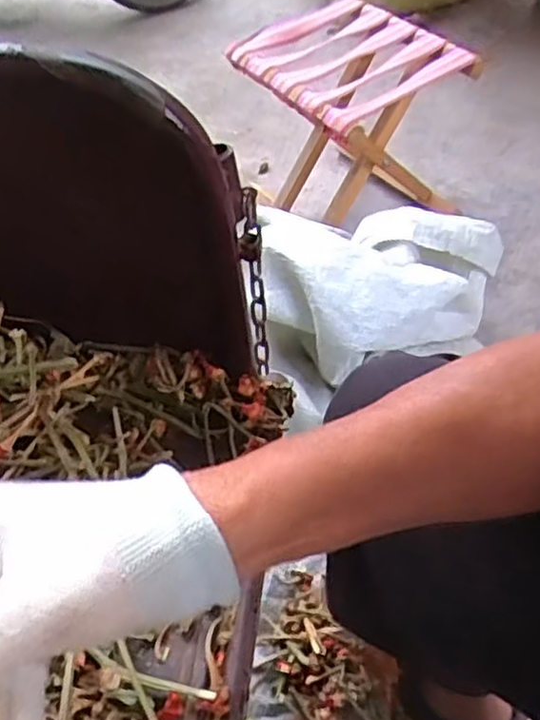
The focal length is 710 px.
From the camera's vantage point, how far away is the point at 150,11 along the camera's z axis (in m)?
1.686

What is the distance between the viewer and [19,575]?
24.7 centimetres

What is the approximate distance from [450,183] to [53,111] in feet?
3.578

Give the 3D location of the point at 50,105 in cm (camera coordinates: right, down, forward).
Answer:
(-10.4, -12.1, 33.6)

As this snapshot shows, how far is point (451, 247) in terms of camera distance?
2.955 feet

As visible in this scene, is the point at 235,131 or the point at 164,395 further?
the point at 235,131

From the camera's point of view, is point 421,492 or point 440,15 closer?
point 421,492

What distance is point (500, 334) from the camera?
1024mm

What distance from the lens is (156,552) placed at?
0.821 feet

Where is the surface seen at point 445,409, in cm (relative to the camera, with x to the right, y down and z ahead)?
(7.9, 2.2, 31.6)

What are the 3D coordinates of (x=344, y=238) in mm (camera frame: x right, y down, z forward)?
(116, -191, 1098)

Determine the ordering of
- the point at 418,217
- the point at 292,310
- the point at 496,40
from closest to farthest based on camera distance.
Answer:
the point at 292,310, the point at 418,217, the point at 496,40

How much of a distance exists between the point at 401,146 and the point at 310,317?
30.48 inches

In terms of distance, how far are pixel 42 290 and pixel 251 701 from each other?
16.55 inches

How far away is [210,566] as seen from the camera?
0.263 m

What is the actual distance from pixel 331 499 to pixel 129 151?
19.7 centimetres

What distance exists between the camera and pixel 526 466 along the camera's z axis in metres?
0.325

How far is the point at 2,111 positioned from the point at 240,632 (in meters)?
0.289

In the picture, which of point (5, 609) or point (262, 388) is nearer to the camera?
point (5, 609)

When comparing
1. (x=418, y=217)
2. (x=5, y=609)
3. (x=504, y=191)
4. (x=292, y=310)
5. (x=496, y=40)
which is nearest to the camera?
(x=5, y=609)

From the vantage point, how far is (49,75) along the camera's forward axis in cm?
31.8

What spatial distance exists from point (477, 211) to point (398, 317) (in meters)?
0.591

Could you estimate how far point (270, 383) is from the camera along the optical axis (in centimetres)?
46.5
